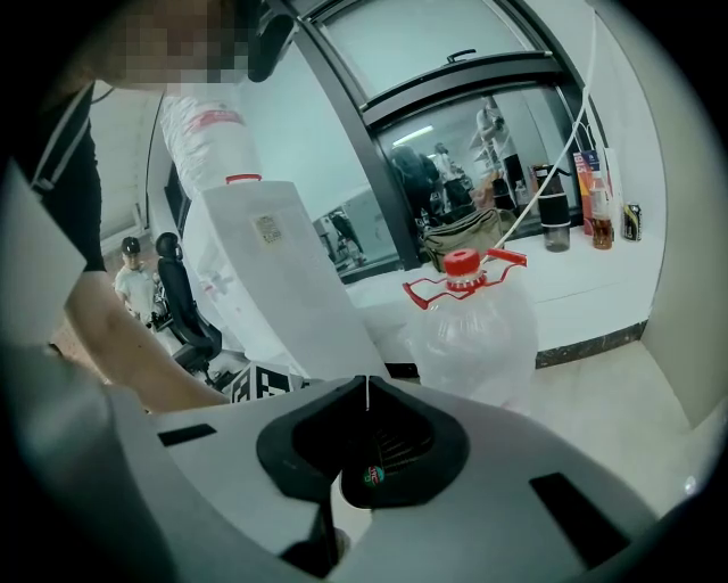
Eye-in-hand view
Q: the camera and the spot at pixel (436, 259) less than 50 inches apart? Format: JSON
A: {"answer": true}
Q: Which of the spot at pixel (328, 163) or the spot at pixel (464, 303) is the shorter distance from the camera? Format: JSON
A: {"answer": "spot at pixel (464, 303)"}
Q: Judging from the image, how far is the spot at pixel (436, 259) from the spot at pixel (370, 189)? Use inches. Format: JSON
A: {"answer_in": 18.0}
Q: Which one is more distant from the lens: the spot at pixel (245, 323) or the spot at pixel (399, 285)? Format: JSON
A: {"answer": "spot at pixel (399, 285)"}
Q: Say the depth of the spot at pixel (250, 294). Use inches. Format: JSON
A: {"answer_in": 12.0}
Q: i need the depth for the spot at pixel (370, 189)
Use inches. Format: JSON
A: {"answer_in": 28.3}
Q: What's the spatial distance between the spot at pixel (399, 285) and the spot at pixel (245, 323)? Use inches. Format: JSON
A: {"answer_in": 20.6}
